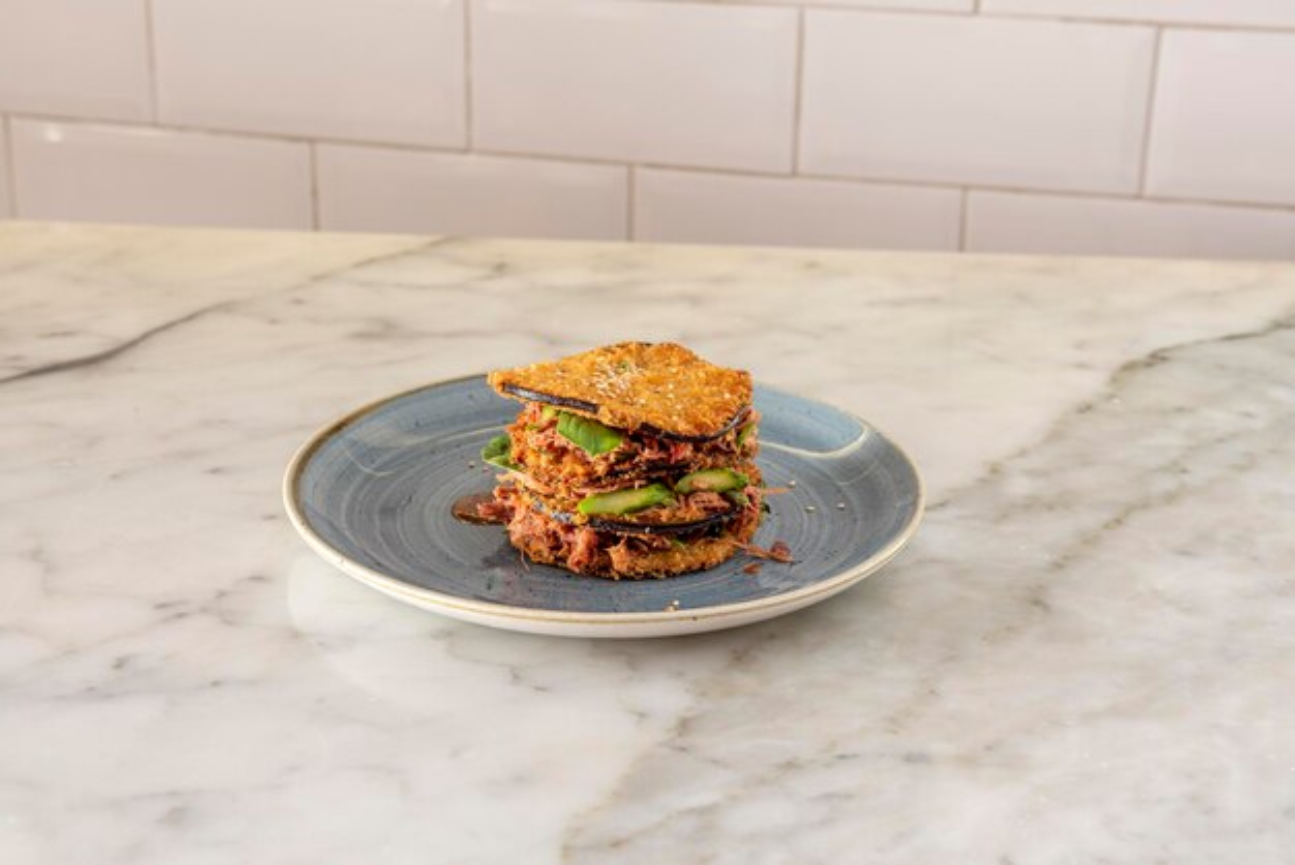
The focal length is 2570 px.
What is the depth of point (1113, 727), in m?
0.903
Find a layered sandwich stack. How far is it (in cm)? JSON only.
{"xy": [627, 462], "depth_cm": 98.3}
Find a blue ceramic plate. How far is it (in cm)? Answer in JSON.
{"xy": [489, 582], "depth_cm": 98.1}
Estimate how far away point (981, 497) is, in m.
1.090
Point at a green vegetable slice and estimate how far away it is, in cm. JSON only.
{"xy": [625, 501], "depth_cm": 98.0}
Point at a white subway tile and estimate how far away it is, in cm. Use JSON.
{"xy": [975, 102], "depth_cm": 168.4}
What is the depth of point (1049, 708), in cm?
91.3
